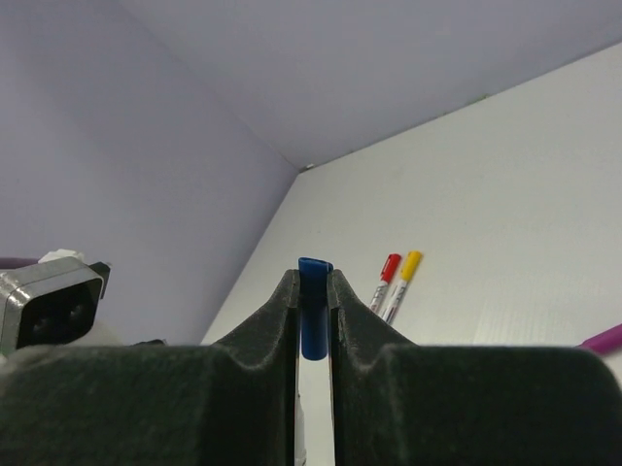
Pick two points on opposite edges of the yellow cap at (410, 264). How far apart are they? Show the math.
Physical span ≈ 3.9 cm
Edges: (404, 279), (417, 250)
Span in pixels = √((417 - 404)² + (279 - 250)²) = 32 px
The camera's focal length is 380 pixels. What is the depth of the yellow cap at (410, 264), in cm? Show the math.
Distance = focal length × physical span / span in pixels = 380 × 3.9 / 32 = 46.3 cm
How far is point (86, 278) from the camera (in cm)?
19.2
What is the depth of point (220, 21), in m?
0.714
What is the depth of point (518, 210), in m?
0.402
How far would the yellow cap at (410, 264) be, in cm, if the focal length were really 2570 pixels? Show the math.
Distance = focal length × physical span / span in pixels = 2570 × 3.9 / 32 = 313.2 cm
